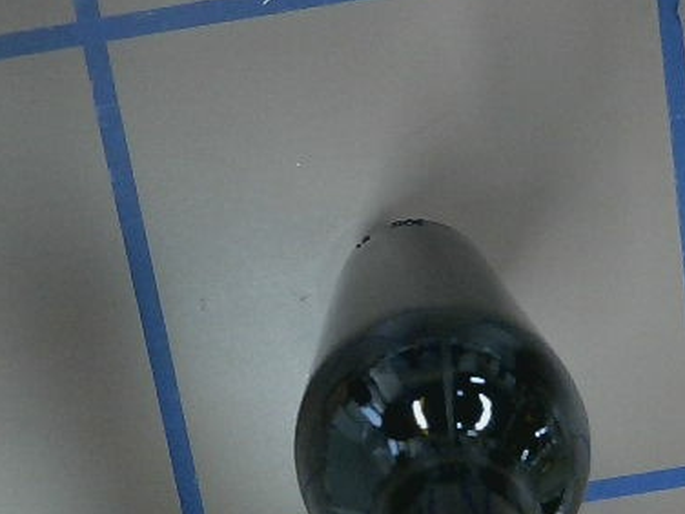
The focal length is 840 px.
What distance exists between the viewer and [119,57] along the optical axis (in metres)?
0.362

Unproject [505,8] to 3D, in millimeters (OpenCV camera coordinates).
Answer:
(68, -105, 350)

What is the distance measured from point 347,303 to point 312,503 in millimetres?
75

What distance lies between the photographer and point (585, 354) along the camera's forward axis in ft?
1.219

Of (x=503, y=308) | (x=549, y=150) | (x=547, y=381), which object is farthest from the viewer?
(x=549, y=150)

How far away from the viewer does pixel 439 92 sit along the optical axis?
14.06 inches

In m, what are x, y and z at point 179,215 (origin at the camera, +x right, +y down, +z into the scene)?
(-0.070, -0.018, 0.372)

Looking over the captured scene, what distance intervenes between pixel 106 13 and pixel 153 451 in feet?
0.630

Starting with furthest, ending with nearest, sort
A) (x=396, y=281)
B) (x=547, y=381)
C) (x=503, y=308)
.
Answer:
(x=396, y=281) → (x=503, y=308) → (x=547, y=381)

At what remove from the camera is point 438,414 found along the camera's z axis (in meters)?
0.186

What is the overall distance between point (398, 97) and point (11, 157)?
0.547 ft

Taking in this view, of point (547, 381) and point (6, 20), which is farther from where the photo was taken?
point (6, 20)

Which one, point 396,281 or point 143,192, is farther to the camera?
point 143,192

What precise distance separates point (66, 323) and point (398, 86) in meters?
0.179

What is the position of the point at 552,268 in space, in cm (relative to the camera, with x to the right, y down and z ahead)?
(9.3, 0.5, 36.6)

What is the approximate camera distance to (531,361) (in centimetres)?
19.9

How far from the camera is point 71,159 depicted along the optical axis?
37.0 cm

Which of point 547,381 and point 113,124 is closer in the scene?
point 547,381

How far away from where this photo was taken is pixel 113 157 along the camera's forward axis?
36.9cm

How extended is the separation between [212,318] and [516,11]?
0.611 feet

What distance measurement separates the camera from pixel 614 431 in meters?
0.376

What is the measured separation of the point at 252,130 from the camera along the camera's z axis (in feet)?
1.195
